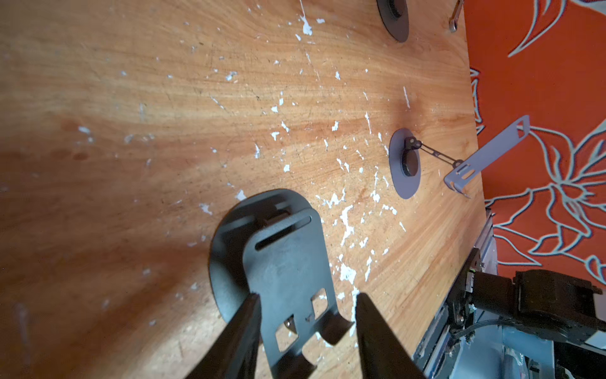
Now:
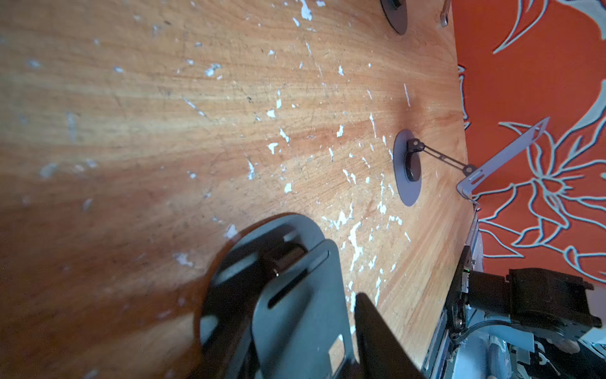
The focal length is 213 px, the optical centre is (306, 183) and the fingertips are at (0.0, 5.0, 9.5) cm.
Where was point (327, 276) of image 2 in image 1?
[309, 237]
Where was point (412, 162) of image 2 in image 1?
[408, 158]
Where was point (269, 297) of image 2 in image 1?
[255, 241]
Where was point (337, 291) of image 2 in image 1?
[319, 251]
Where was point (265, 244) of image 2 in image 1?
[262, 208]
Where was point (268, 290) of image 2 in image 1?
[256, 236]
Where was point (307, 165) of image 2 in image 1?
[303, 151]
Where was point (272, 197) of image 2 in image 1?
[273, 173]
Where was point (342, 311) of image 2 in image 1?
[325, 270]
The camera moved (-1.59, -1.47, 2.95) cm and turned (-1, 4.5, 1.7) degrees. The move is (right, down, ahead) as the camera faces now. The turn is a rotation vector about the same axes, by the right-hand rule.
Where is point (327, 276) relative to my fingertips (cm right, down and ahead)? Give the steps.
In image 1: (309, 237)
Lens distortion: small
With the camera's turn undone = (309, 237) rotated by (1, -4.5, -1.7) degrees = (294, 233)
Parallax in y = 233 - 276 = -43 px
Pixels from centre = 233 - 183 = 50 px
Depth = (focal length * move down - pixels from centre * move ahead) / parallax = (213 * (-1.47) - 50 * 2.95) / (-43) = (-313.11 - 147.5) / (-43) = -460.61 / (-43) = 10.7 cm
Right of the camera ≈ 1.0 cm
Down from the camera ≈ 4.4 cm
Offset = (right, down, depth) - fingertips = (1.0, 4.4, 10.7) - (0.0, 5.0, 9.5) = (1.0, -0.6, 1.2) cm
Between the fingers? maybe
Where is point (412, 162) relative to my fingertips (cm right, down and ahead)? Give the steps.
In image 1: (408, 158)
Lens distortion: small
With the camera's turn undone = (408, 158) rotated by (1, -4.5, -1.7) degrees = (388, 152)
Parallax in x = 388 - 412 = -24 px
Pixels from centre = 388 - 306 = 82 px
Depth = (focal length * move right - pixels from centre * move ahead) / parallax = (213 * (-1.59) - 82 * 2.95) / (-24) = (-338.67 - 241.9) / (-24) = -580.57 / (-24) = 24.2 cm
Right of the camera ≈ 12.1 cm
Down from the camera ≈ -2.2 cm
Offset = (right, down, depth) - fingertips = (12.1, -2.2, 24.2) - (0.0, 5.0, 9.5) = (12.1, -7.2, 14.7) cm
Between the fingers? no
